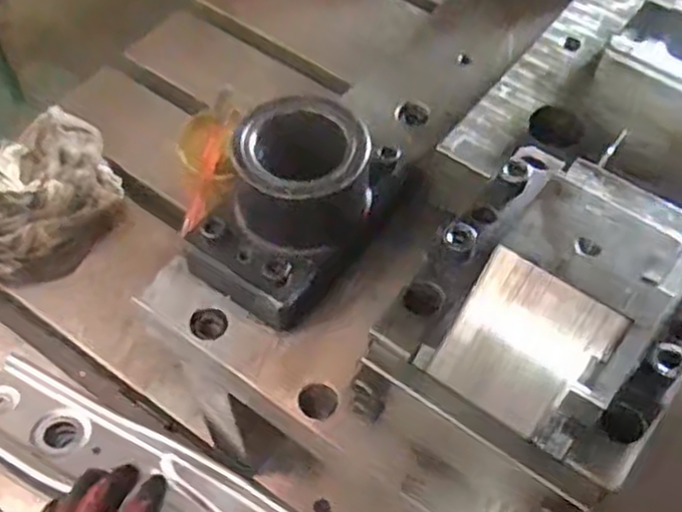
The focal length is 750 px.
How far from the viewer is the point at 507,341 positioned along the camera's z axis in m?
0.327

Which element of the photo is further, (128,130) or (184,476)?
(128,130)

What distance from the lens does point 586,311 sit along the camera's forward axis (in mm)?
314

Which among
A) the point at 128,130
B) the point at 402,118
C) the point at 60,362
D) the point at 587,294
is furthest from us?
the point at 128,130

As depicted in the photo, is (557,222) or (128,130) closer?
(557,222)

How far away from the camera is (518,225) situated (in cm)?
33.2

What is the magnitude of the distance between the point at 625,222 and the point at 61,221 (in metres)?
0.539

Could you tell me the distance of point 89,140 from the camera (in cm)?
78.9

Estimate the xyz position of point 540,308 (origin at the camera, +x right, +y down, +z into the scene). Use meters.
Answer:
(0.086, 0.023, 0.322)

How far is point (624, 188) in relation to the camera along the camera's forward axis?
356 mm

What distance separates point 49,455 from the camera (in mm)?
581

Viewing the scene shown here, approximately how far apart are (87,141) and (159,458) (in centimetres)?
36.6

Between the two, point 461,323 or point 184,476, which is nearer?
point 461,323

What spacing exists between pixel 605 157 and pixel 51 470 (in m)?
0.467

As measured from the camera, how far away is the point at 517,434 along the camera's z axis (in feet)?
1.067

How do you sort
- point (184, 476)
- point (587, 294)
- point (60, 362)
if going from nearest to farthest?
1. point (587, 294)
2. point (184, 476)
3. point (60, 362)

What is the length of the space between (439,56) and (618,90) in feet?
0.454

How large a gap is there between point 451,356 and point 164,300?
0.177 m

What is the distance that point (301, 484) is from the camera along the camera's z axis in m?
0.557

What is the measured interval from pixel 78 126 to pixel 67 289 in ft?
0.591

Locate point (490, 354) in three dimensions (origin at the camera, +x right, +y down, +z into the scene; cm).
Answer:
(6.6, 4.4, 33.0)

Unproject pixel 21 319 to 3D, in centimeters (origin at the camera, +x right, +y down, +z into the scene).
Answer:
(-29.3, 6.0, 68.8)

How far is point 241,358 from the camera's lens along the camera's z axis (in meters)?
0.407
